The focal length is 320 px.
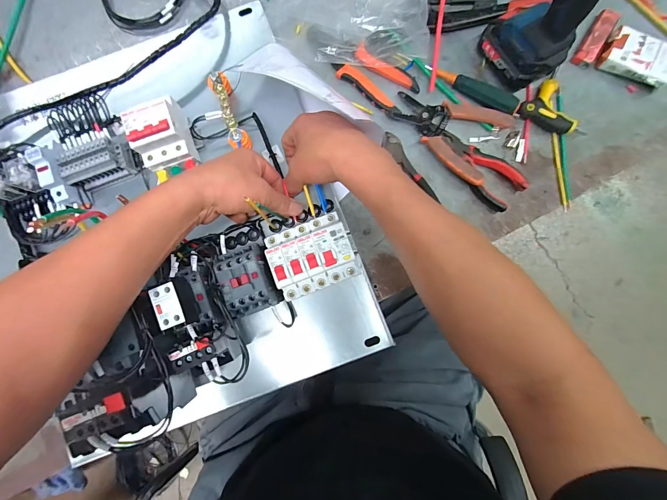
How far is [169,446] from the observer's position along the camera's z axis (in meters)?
0.938

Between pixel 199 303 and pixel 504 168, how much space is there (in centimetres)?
40.1

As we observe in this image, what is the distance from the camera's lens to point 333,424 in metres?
0.408

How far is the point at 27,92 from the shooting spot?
428 millimetres

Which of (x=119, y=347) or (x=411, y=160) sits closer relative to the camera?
(x=119, y=347)

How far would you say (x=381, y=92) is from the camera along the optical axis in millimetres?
427

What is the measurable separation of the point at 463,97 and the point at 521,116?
7.8 centimetres

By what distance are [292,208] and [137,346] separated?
21.2 cm

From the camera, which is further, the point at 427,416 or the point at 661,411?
the point at 661,411

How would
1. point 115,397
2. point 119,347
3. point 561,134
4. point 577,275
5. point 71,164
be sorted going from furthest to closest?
point 577,275
point 561,134
point 71,164
point 119,347
point 115,397

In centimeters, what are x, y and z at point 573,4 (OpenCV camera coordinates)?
(24.7, -25.4, 33.0)

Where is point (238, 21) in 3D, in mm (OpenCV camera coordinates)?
(-135, -323, 436)

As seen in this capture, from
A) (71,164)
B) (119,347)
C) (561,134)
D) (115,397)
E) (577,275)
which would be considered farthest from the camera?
(577,275)

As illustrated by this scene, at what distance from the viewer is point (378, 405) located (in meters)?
0.468

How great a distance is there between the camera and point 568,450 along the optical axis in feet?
0.723

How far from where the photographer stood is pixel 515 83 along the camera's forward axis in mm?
420

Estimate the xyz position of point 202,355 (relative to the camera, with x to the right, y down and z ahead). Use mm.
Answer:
(-125, 100, 300)

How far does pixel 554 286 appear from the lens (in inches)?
41.37

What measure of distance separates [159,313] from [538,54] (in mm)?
499

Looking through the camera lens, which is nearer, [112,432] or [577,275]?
[112,432]

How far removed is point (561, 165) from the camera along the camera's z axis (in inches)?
16.76

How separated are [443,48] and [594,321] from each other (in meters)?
1.005

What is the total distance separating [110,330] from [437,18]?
0.519 metres
